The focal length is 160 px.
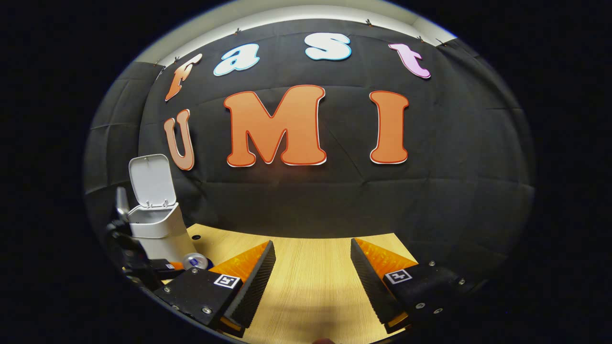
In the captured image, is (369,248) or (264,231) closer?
(369,248)

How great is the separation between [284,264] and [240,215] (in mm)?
308

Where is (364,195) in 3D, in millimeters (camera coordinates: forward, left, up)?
(537, -216, -80)

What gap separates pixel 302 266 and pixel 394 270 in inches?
18.75

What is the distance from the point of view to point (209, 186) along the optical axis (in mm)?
572

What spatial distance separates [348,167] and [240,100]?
477 mm

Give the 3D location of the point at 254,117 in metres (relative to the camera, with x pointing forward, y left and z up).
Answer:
(0.462, 0.177, 0.231)

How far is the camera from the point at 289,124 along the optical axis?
1.519 feet

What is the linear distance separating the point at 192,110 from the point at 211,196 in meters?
0.459

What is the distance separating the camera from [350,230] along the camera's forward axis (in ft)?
1.967

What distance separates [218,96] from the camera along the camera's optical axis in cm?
45.8

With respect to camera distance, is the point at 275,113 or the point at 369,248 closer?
the point at 369,248

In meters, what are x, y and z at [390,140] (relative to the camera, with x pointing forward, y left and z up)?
(0.460, -0.293, 0.143)

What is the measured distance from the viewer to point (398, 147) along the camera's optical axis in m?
0.464

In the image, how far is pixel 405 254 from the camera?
0.429 m

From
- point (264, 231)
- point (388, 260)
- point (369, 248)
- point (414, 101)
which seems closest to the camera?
point (388, 260)

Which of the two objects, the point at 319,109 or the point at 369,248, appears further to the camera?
the point at 319,109

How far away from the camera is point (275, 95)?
0.441 m

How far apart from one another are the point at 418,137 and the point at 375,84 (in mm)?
275

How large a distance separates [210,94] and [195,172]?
40.0 cm

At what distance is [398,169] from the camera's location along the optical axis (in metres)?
0.491

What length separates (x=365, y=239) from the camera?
1.928 ft

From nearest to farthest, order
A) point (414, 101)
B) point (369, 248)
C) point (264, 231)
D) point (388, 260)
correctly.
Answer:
point (388, 260), point (369, 248), point (414, 101), point (264, 231)
